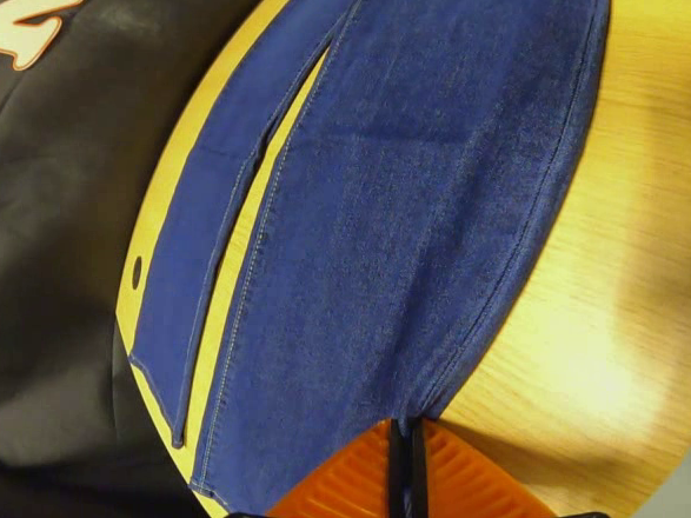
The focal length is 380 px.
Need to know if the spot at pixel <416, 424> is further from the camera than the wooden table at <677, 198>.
yes
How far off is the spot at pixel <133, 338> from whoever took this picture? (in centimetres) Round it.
Estimated at 50 centimetres.
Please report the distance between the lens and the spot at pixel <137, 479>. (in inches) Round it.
It's 23 inches away.
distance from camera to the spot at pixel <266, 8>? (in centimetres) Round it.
Depth: 51 centimetres.
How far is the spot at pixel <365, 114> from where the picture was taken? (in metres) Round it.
Roughly 0.19 metres.
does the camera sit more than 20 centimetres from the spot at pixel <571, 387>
no
